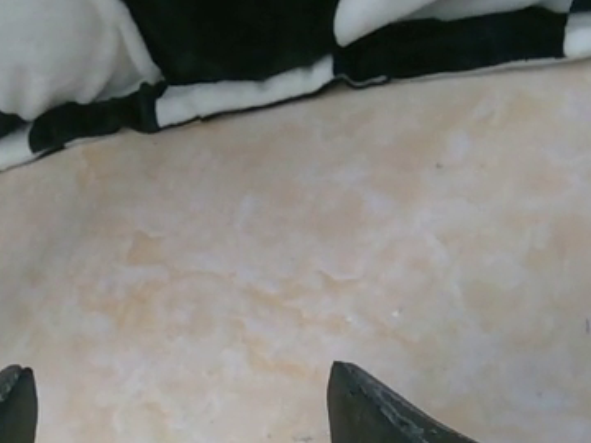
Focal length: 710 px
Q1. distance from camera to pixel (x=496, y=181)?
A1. Approximately 41.0 cm.

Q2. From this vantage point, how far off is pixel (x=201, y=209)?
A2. About 48.7 cm.

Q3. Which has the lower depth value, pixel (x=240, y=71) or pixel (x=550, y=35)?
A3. Pixel (x=550, y=35), I think.

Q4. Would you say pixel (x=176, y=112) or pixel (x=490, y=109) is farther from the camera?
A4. Pixel (x=176, y=112) is further away.

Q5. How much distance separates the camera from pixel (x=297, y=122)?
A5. Roughly 50.0 cm.

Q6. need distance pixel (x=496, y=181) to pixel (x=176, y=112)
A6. That's roughly 24.2 cm.

